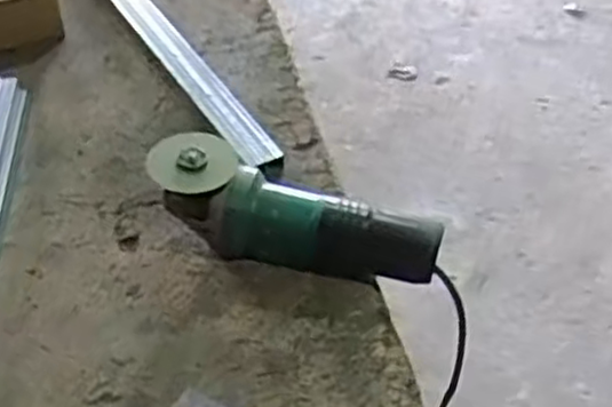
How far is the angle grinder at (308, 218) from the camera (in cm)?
75.6
